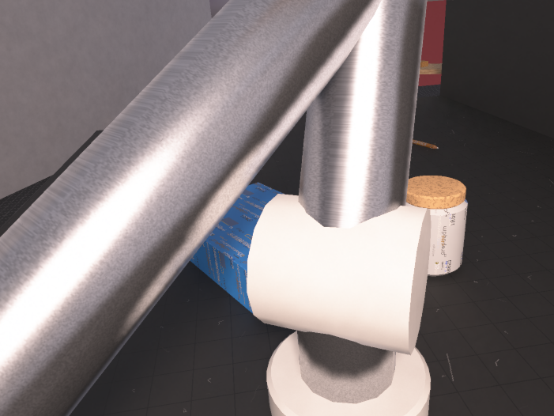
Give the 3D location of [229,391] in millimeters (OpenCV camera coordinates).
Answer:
(-42, 164, 408)

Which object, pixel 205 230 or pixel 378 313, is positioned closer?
pixel 205 230

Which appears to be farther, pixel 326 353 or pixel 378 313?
pixel 326 353

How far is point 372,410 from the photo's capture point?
0.33 meters

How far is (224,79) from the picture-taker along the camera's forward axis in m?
0.23

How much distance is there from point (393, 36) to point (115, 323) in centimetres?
23.7

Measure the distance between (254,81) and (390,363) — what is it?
23.4cm

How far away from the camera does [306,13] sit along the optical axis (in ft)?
0.83

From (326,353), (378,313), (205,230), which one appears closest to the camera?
(205,230)

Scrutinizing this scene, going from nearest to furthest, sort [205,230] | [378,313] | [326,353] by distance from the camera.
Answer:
[205,230], [378,313], [326,353]

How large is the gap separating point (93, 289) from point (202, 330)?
0.31 metres

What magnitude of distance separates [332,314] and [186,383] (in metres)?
0.20

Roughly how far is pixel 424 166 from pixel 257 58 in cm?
72.1

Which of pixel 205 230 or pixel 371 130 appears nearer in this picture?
pixel 205 230

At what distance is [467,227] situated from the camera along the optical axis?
650 mm

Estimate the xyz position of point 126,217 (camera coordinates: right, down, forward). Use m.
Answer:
(-0.068, 0.004, 0.205)

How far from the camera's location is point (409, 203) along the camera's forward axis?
52.4cm

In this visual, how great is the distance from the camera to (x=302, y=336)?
34.3 centimetres

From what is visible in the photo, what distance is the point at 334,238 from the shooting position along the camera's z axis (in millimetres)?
295

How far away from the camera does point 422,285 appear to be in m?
0.33

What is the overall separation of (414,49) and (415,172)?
0.59m

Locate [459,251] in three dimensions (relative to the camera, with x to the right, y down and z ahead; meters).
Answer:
(0.217, 0.052, 0.536)

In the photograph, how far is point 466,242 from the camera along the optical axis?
612mm
